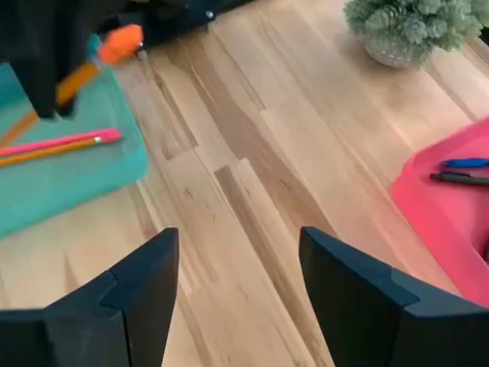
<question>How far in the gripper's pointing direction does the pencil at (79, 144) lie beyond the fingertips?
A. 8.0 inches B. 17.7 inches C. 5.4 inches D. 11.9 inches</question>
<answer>D.</answer>
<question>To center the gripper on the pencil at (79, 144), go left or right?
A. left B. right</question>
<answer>A.</answer>
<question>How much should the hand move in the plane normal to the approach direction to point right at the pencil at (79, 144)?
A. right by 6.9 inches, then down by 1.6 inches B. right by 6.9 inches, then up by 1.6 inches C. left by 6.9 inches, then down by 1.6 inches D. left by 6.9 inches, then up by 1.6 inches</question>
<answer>C.</answer>
